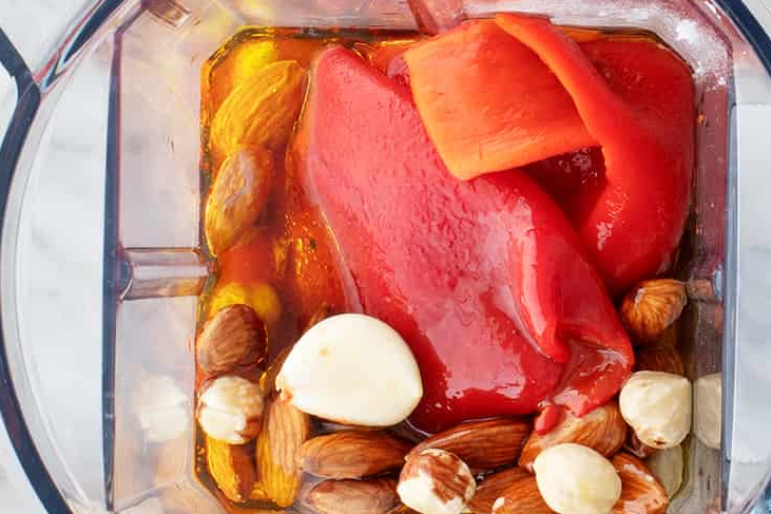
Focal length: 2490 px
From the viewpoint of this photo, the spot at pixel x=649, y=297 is 496 millimetres away.
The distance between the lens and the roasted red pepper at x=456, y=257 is 490 millimetres.
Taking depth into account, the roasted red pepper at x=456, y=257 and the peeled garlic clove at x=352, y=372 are 31 millimetres apart.
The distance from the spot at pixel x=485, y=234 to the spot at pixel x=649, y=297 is 36 millimetres.
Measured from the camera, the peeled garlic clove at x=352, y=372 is 491 millimetres away.
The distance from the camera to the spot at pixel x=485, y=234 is 486 millimetres.
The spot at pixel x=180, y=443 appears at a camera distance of 513 millimetres.
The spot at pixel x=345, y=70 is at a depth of 502 millimetres.
